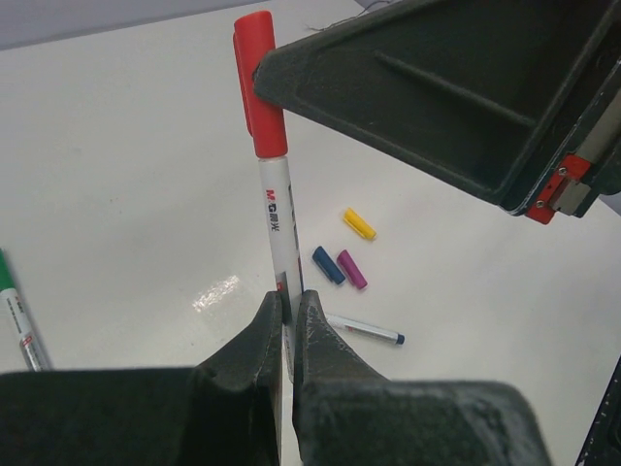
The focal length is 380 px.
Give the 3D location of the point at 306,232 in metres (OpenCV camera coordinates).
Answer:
(-0.010, -0.004, 0.394)

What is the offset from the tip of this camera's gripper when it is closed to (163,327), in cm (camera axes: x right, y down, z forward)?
(-11.6, 4.9, 15.8)

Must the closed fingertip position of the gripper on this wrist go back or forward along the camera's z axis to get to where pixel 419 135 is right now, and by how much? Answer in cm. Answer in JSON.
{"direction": "back", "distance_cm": 3.5}

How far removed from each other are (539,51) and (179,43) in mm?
515

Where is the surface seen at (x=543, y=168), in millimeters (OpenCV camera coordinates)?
(62, -18, 101)

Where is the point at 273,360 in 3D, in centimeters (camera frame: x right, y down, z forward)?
(-1.0, 2.8, 8.6)

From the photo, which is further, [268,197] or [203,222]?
[203,222]

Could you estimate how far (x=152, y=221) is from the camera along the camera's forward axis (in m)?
0.354

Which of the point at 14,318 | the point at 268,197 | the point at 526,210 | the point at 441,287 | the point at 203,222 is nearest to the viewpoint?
the point at 526,210

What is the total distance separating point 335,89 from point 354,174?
354 millimetres

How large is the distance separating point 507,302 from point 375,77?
15.16 inches

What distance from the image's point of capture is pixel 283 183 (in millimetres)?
125

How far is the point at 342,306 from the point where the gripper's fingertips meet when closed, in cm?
21.8

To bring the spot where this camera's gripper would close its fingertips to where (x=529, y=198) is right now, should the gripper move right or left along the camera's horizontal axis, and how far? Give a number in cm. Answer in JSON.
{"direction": "right", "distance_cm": 6.7}

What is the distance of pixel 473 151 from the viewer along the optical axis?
0.373 ft

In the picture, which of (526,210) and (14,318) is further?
(14,318)

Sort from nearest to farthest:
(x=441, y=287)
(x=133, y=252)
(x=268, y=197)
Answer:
(x=268, y=197), (x=133, y=252), (x=441, y=287)

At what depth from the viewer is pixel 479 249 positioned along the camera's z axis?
44.8cm

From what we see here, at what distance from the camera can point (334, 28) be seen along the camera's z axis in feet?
0.340

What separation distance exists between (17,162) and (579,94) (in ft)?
1.414

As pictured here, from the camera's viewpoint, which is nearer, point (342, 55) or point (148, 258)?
point (342, 55)

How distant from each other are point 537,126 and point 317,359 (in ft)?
0.277

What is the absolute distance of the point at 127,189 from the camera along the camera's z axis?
36.5 cm

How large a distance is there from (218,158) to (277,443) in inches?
14.53

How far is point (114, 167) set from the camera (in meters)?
0.374

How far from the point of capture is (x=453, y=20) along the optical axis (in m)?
0.102

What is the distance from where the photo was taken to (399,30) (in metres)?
0.103
